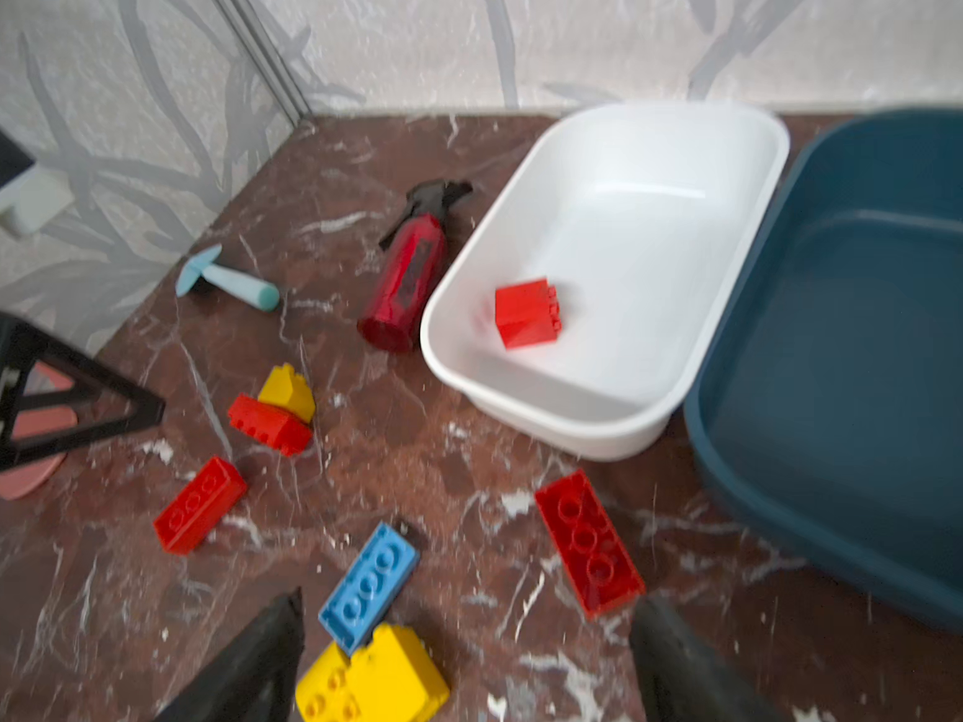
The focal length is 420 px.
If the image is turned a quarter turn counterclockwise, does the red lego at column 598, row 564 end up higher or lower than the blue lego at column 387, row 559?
higher

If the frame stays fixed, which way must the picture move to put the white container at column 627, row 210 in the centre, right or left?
left

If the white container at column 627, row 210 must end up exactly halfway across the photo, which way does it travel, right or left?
left

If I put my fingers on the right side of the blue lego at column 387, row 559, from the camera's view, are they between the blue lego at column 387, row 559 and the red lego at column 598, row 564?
yes

